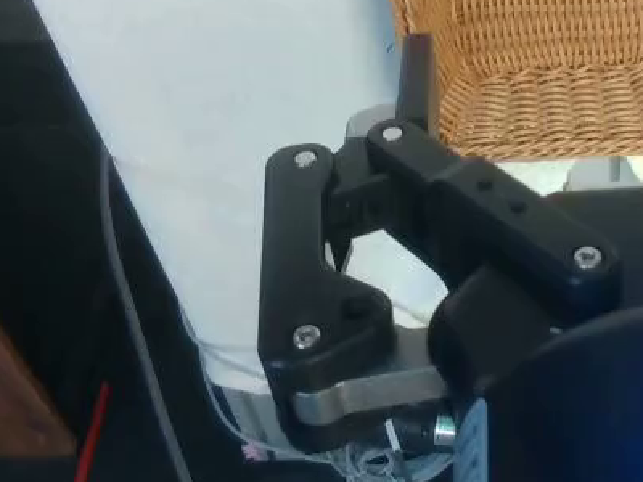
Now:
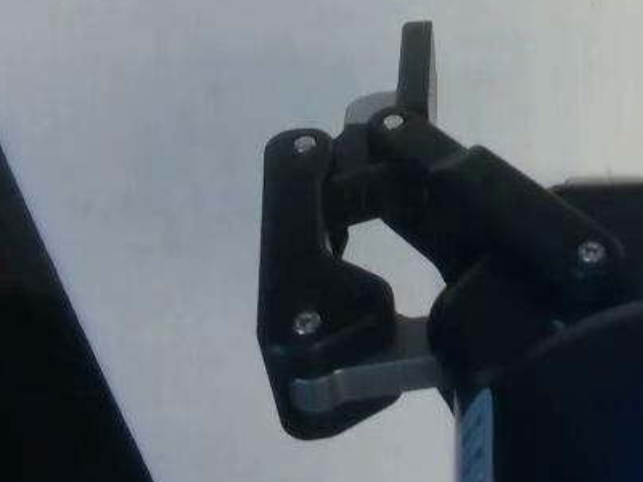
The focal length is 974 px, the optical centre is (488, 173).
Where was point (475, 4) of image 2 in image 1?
out of view
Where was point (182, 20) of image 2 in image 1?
out of view
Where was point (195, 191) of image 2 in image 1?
out of view
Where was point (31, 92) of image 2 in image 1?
out of view
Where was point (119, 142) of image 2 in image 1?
out of view
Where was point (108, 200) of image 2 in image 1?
out of view
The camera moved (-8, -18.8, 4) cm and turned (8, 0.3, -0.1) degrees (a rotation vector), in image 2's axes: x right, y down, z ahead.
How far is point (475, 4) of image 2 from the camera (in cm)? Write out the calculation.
Match in image 1: out of view, so can't triangulate
Depth by eye ≈ 42.1 cm
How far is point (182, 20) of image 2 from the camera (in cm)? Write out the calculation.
Match in image 1: out of view, so can't triangulate
Depth by eye ≈ 42.5 cm
